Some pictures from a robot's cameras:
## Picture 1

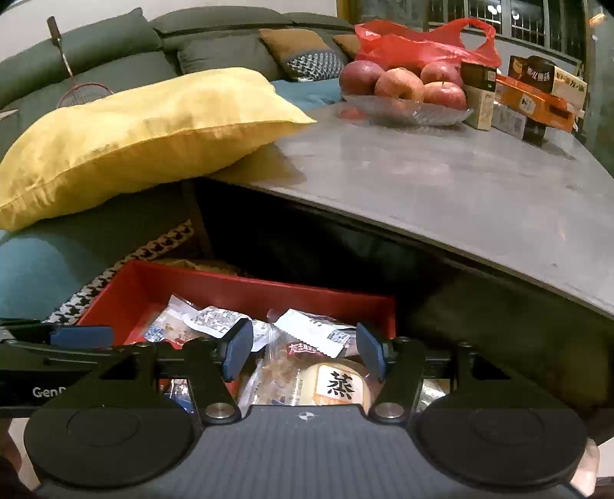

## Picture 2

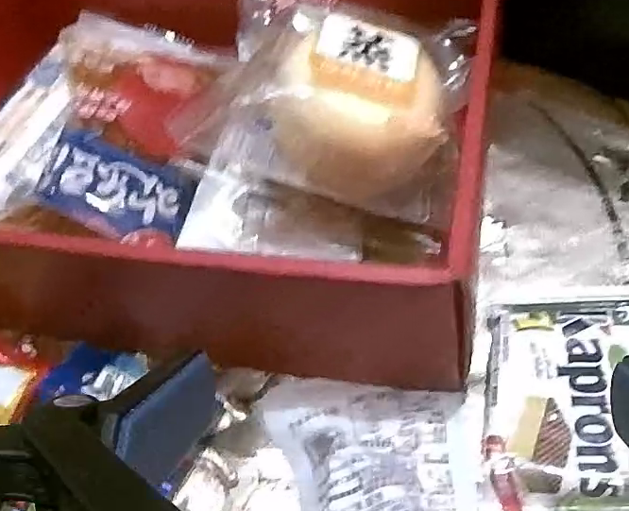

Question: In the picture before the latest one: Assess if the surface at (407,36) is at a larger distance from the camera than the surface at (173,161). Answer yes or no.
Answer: yes

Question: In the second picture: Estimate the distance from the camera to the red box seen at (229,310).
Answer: approx. 21.7 cm

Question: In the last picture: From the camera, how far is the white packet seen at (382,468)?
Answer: approx. 20.7 cm

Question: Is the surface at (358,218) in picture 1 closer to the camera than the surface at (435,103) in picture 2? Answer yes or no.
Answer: yes

